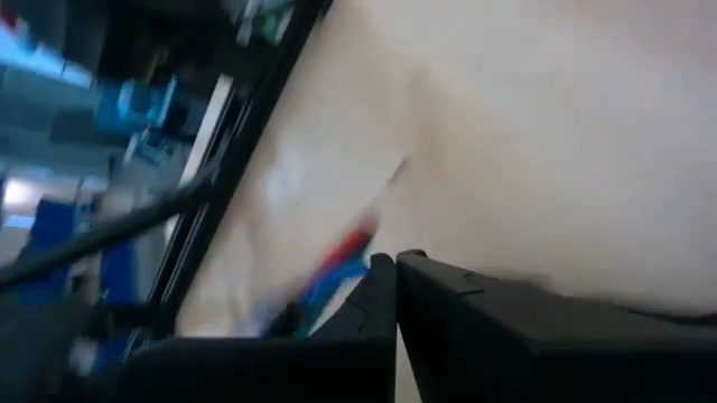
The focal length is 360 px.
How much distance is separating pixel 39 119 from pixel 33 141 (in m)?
0.20

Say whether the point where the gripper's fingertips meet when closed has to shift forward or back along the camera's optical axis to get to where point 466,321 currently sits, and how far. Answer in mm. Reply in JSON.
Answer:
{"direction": "back", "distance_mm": 47}

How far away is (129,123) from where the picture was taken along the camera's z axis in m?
2.18

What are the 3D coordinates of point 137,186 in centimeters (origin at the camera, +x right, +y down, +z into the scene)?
(-178.0, -14.5, 288.6)

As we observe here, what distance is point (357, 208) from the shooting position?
228mm

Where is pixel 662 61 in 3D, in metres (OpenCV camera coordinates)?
(0.099, -0.047, 0.118)

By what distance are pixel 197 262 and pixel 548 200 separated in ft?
1.35

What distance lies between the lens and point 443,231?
176mm

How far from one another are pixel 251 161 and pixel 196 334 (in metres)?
0.22

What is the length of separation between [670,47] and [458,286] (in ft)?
0.37

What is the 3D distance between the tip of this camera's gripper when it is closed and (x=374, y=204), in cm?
11.0

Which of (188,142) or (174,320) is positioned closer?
(174,320)

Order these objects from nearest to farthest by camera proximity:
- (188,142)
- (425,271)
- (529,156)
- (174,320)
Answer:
(425,271)
(529,156)
(174,320)
(188,142)

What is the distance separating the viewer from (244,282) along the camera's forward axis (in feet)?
1.11

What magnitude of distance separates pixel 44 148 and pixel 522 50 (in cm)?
349.7

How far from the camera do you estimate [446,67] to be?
0.19 metres

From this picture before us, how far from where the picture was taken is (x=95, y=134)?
2574mm

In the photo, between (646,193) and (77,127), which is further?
(77,127)

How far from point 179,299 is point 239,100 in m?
0.28

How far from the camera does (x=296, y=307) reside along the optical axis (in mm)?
267

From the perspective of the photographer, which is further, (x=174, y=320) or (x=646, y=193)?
(x=174, y=320)

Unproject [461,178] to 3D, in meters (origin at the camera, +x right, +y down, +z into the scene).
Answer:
(0.048, -0.012, 0.172)

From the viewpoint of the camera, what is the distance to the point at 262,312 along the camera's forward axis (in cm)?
30.6

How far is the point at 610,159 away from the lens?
4.95 inches

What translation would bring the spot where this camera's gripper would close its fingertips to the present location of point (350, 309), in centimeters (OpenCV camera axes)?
(-1.2, 0.2, -3.9)

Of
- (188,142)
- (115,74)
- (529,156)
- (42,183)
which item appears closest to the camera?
(529,156)

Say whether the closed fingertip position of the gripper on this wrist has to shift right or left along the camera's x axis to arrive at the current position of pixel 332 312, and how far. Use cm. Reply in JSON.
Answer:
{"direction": "left", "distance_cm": 2.8}
